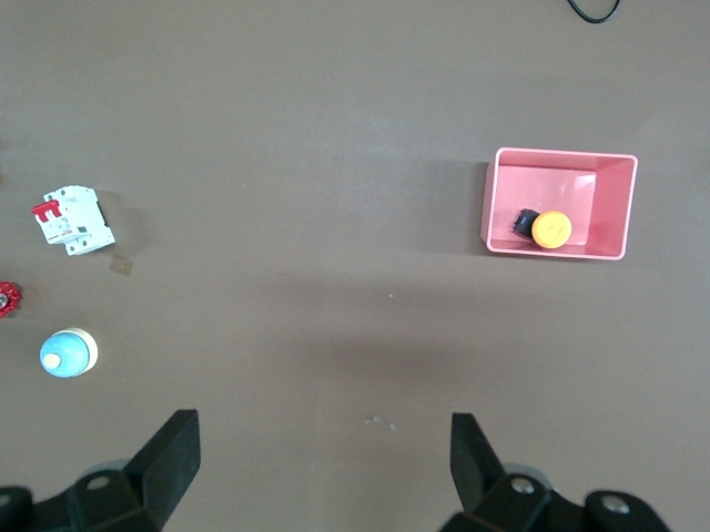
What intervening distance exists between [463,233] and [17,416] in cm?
65.9

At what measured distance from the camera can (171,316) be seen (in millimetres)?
562

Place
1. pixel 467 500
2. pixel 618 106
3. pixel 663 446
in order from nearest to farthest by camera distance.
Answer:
pixel 467 500, pixel 618 106, pixel 663 446

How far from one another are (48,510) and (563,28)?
0.59m

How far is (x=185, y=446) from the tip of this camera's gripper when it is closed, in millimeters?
52

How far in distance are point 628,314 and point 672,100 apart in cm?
25.4

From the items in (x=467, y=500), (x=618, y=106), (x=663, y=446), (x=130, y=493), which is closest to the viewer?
(x=130, y=493)

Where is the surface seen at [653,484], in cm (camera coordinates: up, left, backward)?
(-27.9, -38.0, -54.6)

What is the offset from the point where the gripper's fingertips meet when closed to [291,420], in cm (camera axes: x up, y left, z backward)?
(-14.4, 7.8, -40.6)

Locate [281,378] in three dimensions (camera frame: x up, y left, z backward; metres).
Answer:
(-0.145, 0.100, -0.563)

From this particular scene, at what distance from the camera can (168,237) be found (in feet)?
1.80

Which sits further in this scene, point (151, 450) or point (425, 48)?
point (425, 48)

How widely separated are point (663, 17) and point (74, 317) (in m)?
0.81

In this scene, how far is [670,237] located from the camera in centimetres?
50.8

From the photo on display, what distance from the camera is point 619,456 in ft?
1.79

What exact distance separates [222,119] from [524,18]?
0.37m

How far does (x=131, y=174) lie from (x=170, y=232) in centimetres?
8.7

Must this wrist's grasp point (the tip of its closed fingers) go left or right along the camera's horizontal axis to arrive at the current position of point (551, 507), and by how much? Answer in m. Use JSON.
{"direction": "right", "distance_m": 0.057}

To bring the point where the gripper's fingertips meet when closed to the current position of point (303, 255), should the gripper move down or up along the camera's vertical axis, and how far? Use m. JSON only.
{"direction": "up", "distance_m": 0.075}

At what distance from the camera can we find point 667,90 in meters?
0.49

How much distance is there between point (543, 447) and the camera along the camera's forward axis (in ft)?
1.81

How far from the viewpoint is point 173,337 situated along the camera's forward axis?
0.56 metres

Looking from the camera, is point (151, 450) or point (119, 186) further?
point (119, 186)

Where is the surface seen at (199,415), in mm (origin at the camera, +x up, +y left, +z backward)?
(-199, 214, -577)

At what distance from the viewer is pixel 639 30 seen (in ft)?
1.58

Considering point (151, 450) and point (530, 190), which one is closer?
point (151, 450)

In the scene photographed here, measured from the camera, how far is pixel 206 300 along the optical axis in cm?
55.6
